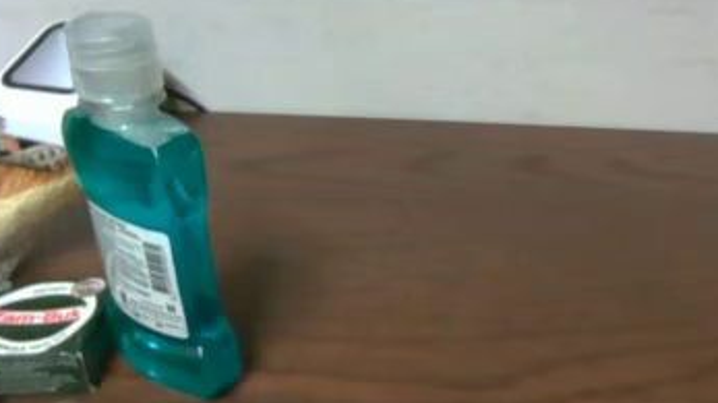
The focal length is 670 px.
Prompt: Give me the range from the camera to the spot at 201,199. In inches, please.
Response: about 11.2 inches

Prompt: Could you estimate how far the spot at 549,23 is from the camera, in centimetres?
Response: about 56.5 centimetres

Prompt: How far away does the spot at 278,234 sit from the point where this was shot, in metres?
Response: about 0.452 metres

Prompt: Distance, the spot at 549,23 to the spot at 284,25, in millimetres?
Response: about 227 millimetres

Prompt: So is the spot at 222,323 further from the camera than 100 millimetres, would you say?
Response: yes

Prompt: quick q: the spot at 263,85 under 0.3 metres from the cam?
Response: no

